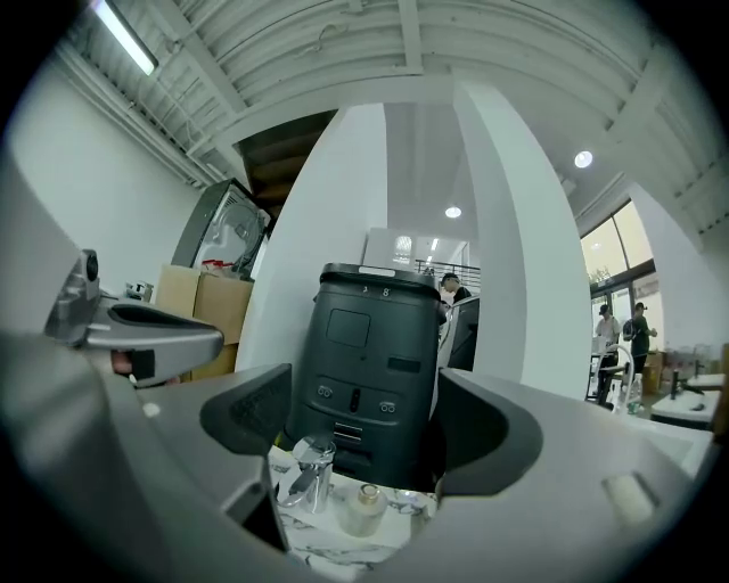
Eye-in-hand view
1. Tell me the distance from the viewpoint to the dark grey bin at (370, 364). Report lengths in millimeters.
574
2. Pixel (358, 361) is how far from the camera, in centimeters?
58.2
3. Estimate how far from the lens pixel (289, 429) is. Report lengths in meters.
0.560
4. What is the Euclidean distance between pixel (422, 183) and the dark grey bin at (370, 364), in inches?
207.7
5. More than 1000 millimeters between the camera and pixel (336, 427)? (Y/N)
N
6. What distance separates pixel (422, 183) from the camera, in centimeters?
441.9
